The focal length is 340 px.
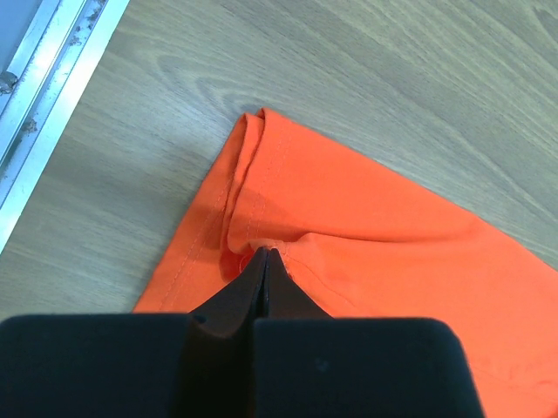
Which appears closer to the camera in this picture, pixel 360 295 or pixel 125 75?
pixel 125 75

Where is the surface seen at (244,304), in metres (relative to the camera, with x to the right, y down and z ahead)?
(-0.009, 0.023, 0.085)

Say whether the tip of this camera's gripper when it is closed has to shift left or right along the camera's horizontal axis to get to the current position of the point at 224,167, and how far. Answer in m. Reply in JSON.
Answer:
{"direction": "left", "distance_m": 0.027}

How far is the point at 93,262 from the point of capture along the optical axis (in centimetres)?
18.8

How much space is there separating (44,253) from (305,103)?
0.556ft

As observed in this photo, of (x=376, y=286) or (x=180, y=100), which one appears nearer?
(x=180, y=100)

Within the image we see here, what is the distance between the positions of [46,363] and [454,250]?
0.863 feet

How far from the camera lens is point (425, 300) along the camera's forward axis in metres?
0.250

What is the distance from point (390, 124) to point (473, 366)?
0.676 feet

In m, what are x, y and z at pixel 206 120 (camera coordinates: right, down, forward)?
(-0.043, -0.053, 0.194)

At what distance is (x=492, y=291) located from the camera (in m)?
0.266

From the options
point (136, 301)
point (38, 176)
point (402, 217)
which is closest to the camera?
point (38, 176)

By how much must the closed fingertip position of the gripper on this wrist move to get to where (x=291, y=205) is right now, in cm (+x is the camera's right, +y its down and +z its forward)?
(1.2, -2.1, 6.0)

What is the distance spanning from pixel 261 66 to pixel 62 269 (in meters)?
0.159

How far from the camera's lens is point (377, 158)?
22.7 centimetres

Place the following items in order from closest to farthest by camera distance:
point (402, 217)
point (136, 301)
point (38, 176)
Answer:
point (38, 176), point (136, 301), point (402, 217)

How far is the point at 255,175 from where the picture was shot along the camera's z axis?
0.201 m

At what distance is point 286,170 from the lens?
20.6 centimetres

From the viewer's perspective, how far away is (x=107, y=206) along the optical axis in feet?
0.610

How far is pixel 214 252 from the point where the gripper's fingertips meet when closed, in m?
0.063

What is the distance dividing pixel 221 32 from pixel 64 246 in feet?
0.479

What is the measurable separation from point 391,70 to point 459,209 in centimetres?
11.0

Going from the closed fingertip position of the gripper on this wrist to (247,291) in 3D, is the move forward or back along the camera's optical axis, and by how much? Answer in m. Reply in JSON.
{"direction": "back", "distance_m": 0.055}

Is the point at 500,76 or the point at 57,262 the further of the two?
the point at 500,76

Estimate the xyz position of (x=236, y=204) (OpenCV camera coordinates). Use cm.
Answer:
(-2.6, -0.6, 19.9)

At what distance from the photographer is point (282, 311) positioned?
0.080 m

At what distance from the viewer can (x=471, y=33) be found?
9.20 inches
